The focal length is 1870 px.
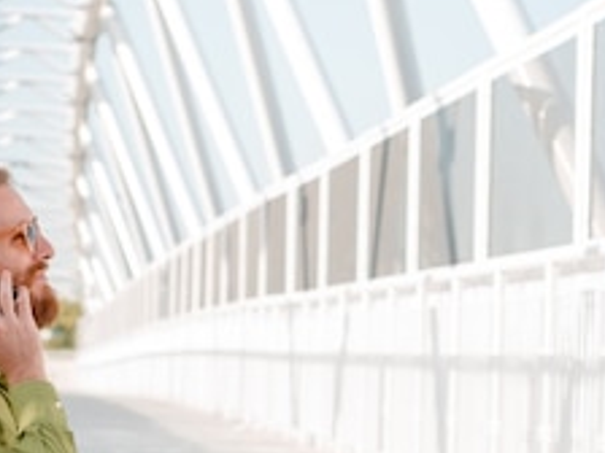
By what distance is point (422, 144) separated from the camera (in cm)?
1598

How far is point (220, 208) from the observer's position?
40.4 m

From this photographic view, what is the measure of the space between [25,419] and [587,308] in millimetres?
7452

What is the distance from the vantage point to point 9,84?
253 ft

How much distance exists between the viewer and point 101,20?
5400cm

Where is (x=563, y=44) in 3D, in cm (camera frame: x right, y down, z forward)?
(164, -115, 1185)

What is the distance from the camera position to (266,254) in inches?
1059

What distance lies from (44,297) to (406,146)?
1282 cm

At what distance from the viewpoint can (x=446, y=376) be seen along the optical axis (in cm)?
1454

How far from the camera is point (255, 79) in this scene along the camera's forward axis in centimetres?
2993

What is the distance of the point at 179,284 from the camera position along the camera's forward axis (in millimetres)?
42313

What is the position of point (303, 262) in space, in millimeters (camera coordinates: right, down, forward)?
(18, 453, 23210)

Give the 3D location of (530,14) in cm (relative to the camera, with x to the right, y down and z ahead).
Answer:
(191, -177, 1576)

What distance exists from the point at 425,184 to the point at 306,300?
672cm

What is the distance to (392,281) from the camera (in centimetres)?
1697
